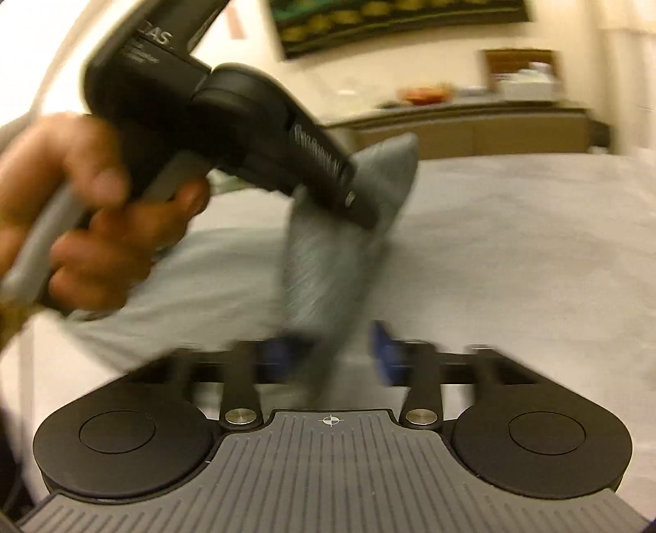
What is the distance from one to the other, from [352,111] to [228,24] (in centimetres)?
108.9

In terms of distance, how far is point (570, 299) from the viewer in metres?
0.17

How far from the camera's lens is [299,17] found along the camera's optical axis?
4.189 ft

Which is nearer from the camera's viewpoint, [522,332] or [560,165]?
[522,332]

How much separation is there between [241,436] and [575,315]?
213mm

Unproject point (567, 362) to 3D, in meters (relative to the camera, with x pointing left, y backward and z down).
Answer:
(-0.140, -0.136, 0.059)

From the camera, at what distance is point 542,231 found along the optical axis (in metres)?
0.24

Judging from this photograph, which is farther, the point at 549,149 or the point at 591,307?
the point at 549,149

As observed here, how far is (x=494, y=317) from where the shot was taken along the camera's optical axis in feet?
0.61

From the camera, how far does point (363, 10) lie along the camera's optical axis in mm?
1174

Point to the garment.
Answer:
(328, 262)

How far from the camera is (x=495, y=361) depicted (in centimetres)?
7.8

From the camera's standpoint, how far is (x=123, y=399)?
0.06 meters

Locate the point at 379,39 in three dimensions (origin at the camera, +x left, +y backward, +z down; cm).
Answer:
(-25.2, -132.4, -120.3)

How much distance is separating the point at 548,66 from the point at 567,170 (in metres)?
1.37

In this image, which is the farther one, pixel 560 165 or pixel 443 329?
pixel 560 165

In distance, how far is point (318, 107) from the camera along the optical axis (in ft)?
5.44

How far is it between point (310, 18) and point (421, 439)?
1.83 meters
